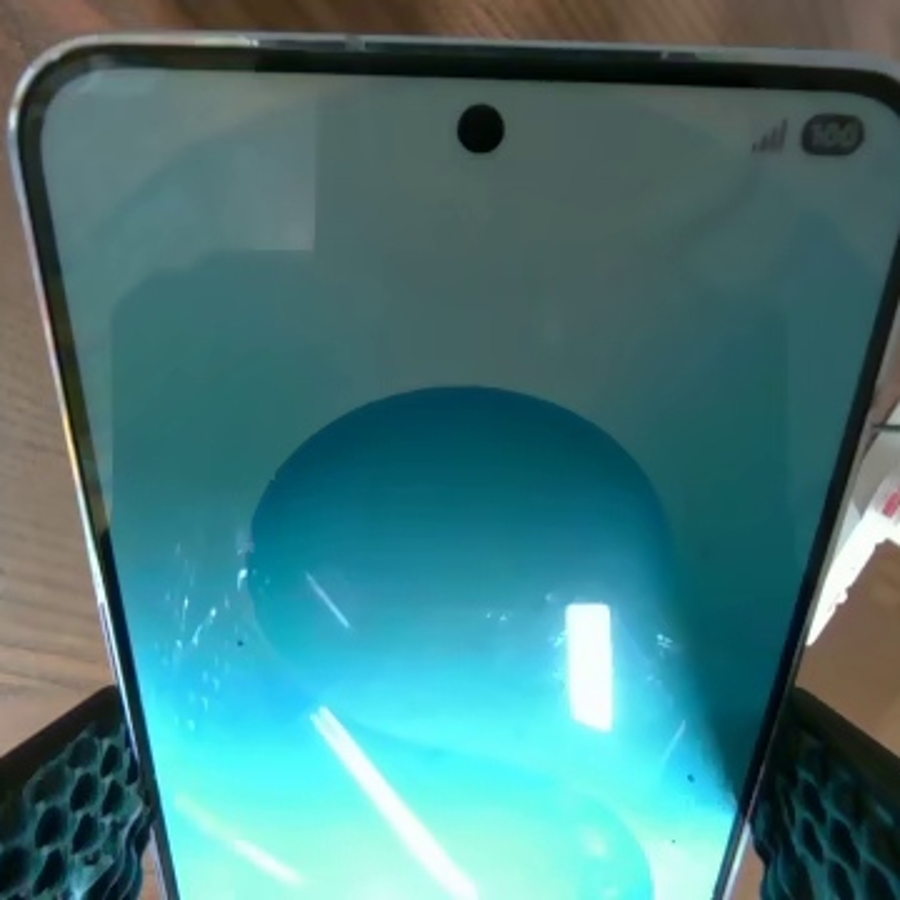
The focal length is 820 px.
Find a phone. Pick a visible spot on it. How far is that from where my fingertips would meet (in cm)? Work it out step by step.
Where the fingertips would meet: at (433, 740), depth ≈ 9.5 cm
Phone: at (471, 286), depth ≈ 6.8 cm
Forward = object depth − fingertip depth = 6.8 − 9.5 = -2.7 cm
Right of the fingertips ≈ 0.3 cm
Down from the fingertips ≈ -4.8 cm
Straight-line distance = √(forward² + right² + down²) = √((-2.7)² + 0.3² + (-4.8)²) = 5.5 cm
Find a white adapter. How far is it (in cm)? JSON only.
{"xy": [893, 511], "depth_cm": 55.3}
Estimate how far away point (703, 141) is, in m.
0.06
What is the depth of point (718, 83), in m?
0.06
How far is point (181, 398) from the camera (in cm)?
7.2
